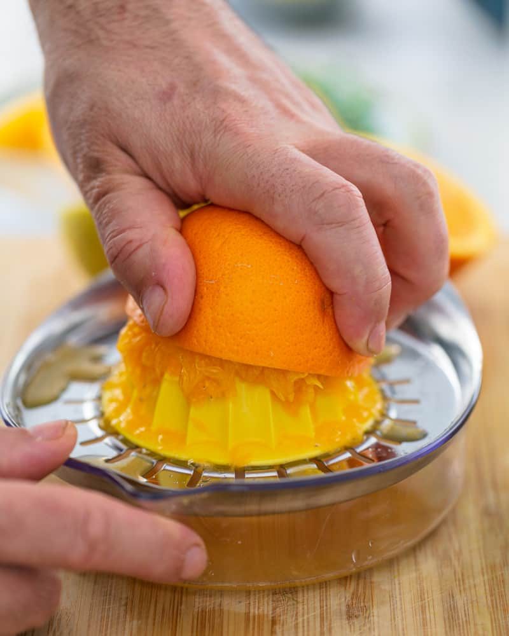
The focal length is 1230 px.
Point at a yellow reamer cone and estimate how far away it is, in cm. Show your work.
Location: (242, 421)
Endpoints: (106, 419), (373, 421)
Apparent size = √((373 - 106)² + (421 - 419)²) = 267 px
Physical size ≈ 7.6 cm
Depth = focal length · physical size / apparent size = 1230 · 7.6 / 267 = 35.0 cm
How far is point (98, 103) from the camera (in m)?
0.353
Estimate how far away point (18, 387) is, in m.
0.382
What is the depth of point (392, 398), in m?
0.377
